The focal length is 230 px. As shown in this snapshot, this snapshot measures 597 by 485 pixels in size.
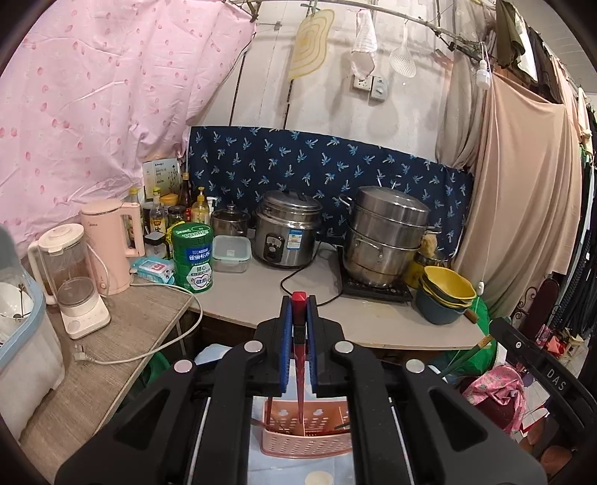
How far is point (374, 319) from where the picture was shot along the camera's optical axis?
2.243 ft

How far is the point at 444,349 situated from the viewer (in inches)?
22.85

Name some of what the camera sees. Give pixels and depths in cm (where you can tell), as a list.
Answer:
- stacked steel steamer (388, 239): 69.2 cm
- pink kettle (112, 243): 45.5 cm
- counter (261, 299): 68.6 cm
- blender (71, 276)
- rice cooker (287, 233): 80.4 cm
- red chopstick (299, 358)

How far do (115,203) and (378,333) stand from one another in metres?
0.83

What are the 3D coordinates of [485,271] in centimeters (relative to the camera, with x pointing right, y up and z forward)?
(101.4, -15.7, 93.6)

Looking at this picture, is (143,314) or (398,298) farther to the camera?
(398,298)

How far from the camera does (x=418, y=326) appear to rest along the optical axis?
67.1 centimetres

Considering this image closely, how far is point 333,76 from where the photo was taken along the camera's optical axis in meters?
0.92

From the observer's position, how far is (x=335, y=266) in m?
0.98

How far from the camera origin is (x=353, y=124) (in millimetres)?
1005

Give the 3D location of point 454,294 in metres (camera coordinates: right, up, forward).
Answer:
(0.614, -0.206, 0.742)

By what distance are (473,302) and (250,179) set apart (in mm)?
1177

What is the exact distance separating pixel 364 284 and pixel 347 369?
0.76 m

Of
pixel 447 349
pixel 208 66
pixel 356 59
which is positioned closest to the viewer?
pixel 447 349

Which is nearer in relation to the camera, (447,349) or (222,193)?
(447,349)

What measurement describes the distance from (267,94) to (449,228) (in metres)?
1.11

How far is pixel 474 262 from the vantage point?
34.96 inches

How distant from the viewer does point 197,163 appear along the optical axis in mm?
1038
